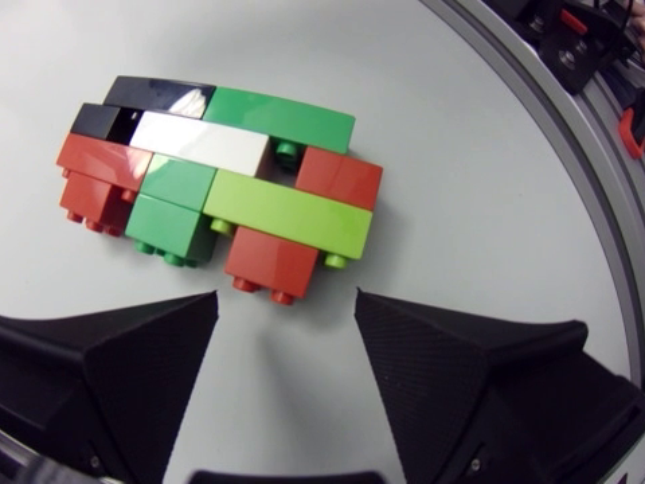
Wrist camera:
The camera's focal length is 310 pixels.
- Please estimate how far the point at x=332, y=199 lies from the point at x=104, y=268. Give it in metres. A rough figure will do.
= 0.13
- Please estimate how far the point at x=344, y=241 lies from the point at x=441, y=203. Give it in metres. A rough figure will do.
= 0.07
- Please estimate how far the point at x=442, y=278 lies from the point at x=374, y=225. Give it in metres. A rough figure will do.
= 0.04
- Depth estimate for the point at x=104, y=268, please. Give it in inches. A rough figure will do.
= 5
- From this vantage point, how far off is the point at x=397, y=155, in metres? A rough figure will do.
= 0.15
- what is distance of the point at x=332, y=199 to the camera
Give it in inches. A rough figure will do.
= 4
